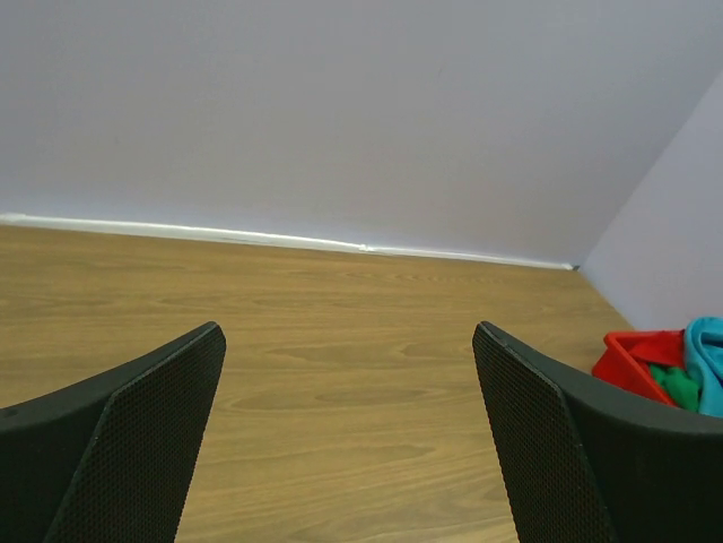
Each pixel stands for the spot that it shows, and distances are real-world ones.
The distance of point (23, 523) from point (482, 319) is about 728 mm.
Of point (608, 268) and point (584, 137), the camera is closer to point (584, 137).
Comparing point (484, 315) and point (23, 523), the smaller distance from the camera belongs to point (23, 523).
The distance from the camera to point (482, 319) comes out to 748 mm.
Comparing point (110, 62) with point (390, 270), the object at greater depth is point (390, 270).
